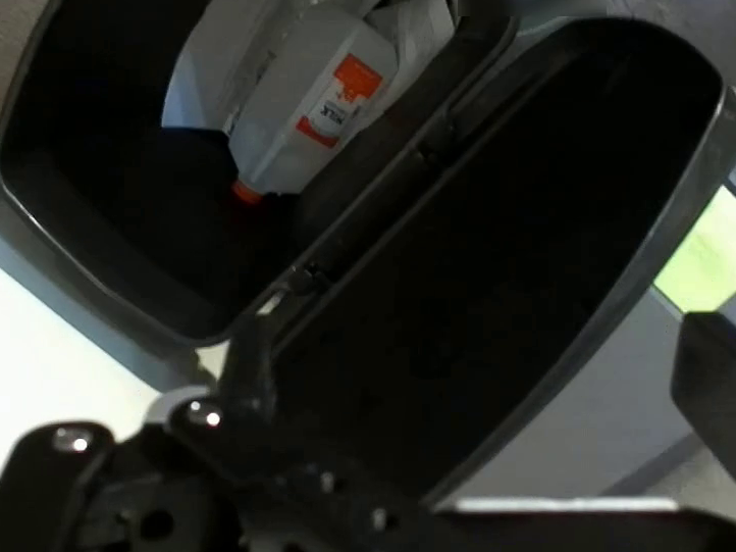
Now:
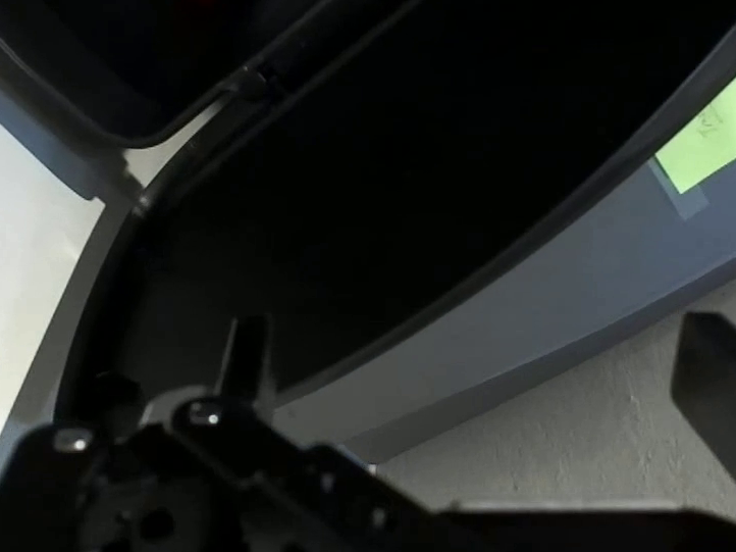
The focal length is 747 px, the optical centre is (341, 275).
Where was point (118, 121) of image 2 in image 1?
[189, 326]
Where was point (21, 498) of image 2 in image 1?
on the gripper
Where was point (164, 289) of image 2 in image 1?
hidden
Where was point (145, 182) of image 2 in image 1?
[216, 373]
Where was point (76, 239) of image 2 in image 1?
hidden
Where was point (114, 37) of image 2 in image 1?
[180, 252]
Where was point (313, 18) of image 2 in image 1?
[345, 220]
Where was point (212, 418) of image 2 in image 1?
on the gripper
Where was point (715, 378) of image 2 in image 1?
on the gripper
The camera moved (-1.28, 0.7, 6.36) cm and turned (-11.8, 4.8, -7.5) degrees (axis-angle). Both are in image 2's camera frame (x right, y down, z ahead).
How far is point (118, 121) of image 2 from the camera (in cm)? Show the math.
Same point in image 1: (189, 326)
Lens distortion: small
With the camera's turn undone = (189, 326) rotated by (11.8, -4.8, 7.5) degrees = (125, 146)
Disparity in y = 146 - 121 = 25 px
Pixels from centre = 146 - 275 = -129 px
Depth = (focal length * move down - pixels from centre * move ahead) / disparity = (747 * 0.7 - (-129) * 6.36) / 25 = (522.9 - (-820.44)) / 25 = 1343.34 / 25 = 53.7 cm
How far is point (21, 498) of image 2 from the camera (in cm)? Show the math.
Same point in image 1: it moves with the camera, so can't triangulate
Depth by eye ≈ 9.5 cm
